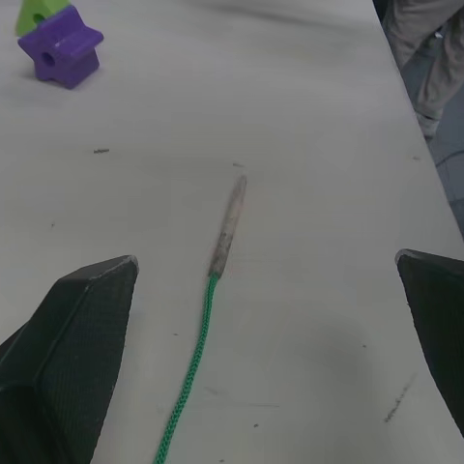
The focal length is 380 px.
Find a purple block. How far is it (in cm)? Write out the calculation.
Position in the image: (61, 50)
Edge pixels: (35, 71), (91, 28)
Size in the image = sqrt((91 - 35)^2 + (71 - 28)^2) = 71 px
Actual size: about 3.7 cm
Distance = focal length * actual size / size in the image = 380 * 3.7 / 71 = 19.8 cm
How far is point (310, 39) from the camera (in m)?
0.281
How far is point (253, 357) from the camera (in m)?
0.116
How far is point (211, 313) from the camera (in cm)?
12.4
